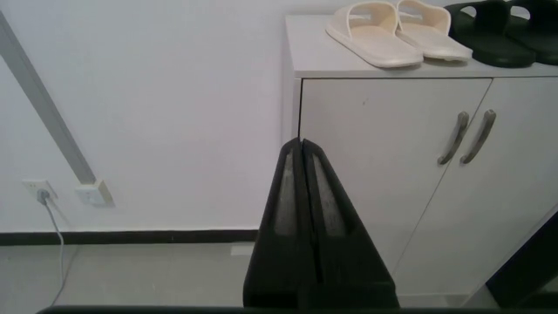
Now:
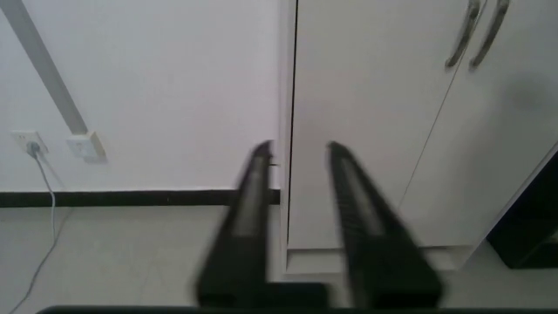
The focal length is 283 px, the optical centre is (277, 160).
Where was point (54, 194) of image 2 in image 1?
[61, 234]
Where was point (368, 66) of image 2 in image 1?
[366, 165]
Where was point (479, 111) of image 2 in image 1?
[469, 194]
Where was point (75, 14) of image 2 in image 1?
[85, 83]
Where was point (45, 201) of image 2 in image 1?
[54, 240]
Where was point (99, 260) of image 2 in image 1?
[108, 301]
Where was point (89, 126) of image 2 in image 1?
[97, 176]
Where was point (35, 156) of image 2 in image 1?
[45, 202]
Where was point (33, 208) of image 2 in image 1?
[42, 246]
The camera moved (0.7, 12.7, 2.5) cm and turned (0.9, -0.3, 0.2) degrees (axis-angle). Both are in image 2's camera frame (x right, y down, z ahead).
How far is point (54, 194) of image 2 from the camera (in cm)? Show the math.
Same point in image 1: (61, 234)
Lens distortion: small
Corrected for the turn = (61, 234) rotated by (-0.9, 0.3, -0.2) degrees = (63, 239)
Shift in y = 239 - 194 = 45 px
Pixels from centre = 239 - 160 = 79 px
Depth = (focal length * move down - pixels from centre * move ahead) / shift = (283 * 12.7 - 79 * 2.5) / 45 = (3594.1 - 197.5) / 45 = 3396.6 / 45 = 75.5 cm
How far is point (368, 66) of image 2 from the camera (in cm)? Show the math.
Same point in image 1: (366, 165)
Lens distortion: small
Corrected for the turn = (366, 165) rotated by (-0.9, 0.3, -0.2) degrees = (368, 169)
Shift in y = 169 - 66 = 103 px
Pixels from centre = 169 - 160 = 9 px
Depth = (focal length * move down - pixels from centre * move ahead) / shift = (283 * 12.7 - 9 * 2.5) / 103 = (3594.1 - 22.5) / 103 = 3571.6 / 103 = 34.7 cm
